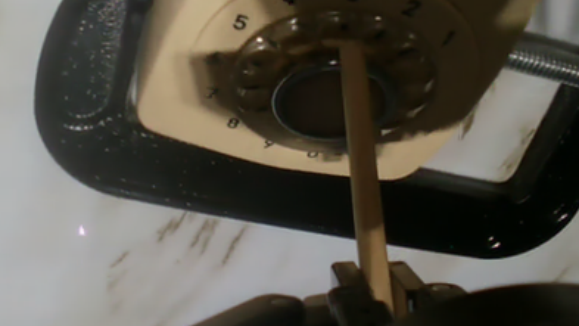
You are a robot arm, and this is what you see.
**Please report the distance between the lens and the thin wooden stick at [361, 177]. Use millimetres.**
That's 185 millimetres.

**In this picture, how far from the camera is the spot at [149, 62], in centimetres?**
About 26.3 centimetres.

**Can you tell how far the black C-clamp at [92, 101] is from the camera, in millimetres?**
Depth: 310 millimetres.

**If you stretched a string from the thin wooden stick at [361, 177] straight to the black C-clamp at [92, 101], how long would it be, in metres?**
About 0.172 metres, straight-line.

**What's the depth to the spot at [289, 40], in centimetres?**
Its depth is about 23.4 centimetres.

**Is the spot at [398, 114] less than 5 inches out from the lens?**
nope

